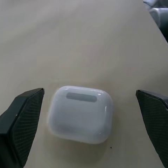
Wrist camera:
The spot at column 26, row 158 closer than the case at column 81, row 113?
yes
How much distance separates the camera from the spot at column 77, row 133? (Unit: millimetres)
108 mm
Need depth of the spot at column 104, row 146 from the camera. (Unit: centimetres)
10.4 cm
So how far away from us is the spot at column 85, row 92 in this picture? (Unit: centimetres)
12.9 cm
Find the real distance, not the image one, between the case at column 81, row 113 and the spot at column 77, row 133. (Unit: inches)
0.7 in
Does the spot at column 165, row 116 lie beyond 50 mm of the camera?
yes
